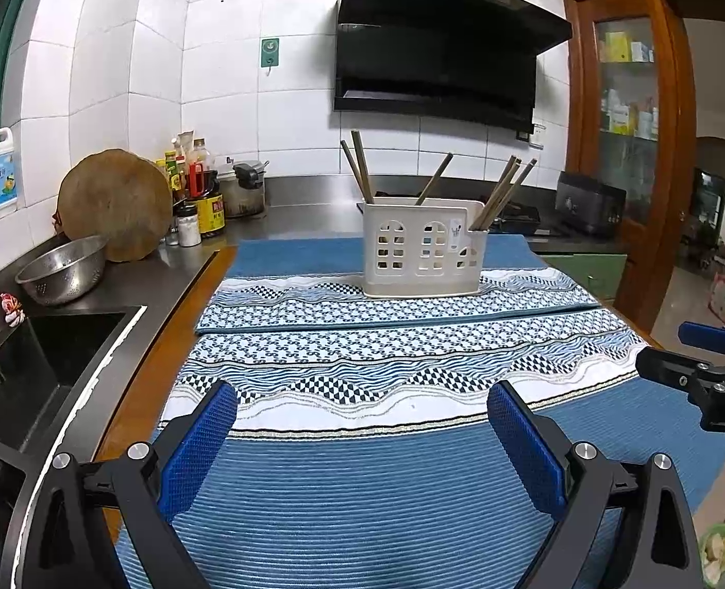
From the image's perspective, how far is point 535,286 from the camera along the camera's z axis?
1.730 feet

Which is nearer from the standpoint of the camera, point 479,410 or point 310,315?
point 479,410

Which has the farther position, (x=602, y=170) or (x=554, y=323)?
(x=602, y=170)

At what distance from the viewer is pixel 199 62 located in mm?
894

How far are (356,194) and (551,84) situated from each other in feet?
3.86

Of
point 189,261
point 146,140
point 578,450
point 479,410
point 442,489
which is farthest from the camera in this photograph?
point 146,140

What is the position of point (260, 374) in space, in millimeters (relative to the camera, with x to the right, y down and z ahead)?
(-112, 88, 330)

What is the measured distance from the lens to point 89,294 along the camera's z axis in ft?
1.68

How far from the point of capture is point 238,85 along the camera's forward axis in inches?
38.54

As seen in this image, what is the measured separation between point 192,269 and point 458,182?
111.4cm

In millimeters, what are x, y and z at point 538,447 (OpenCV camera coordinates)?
(49, 42, 71)

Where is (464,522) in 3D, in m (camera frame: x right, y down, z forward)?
(0.076, 0.169, 0.183)

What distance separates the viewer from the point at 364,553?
0.16m

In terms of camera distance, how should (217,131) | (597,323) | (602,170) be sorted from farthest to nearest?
1. (602,170)
2. (217,131)
3. (597,323)

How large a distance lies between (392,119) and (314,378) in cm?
115.9

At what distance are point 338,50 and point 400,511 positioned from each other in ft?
4.22

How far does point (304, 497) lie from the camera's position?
0.20 metres

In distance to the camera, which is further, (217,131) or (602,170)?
(602,170)

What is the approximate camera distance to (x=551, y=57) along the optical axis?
1.05 meters

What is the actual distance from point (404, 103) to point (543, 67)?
0.82 metres

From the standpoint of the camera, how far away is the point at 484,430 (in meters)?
0.26

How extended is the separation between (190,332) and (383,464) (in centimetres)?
31.3

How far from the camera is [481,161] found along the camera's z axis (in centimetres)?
127.9
